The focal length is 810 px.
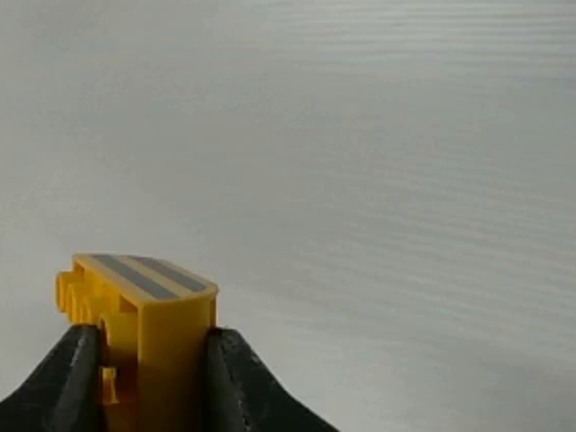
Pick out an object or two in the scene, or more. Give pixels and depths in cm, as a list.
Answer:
- orange rounded lego (151, 293): 13.4 cm

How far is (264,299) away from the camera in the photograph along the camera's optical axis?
34.6cm

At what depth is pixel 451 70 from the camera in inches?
12.10

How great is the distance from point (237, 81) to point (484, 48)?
0.10 m

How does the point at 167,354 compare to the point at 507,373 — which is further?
the point at 507,373

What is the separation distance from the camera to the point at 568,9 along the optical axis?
0.29 meters

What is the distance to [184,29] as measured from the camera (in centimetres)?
36.3

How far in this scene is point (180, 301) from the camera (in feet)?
0.42

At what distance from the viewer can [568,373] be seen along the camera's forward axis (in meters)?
0.29

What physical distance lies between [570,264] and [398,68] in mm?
93

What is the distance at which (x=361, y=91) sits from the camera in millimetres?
324

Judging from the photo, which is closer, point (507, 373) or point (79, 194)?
point (507, 373)

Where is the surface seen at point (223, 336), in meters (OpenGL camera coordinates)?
(-0.011, -0.020, -0.136)

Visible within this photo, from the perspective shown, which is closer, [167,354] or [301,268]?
[167,354]

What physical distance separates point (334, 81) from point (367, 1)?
0.107 feet

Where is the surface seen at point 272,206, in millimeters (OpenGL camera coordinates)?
(-7, 4, -344)

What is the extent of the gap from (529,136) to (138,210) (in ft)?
0.57

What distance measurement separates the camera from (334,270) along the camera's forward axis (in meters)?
0.33
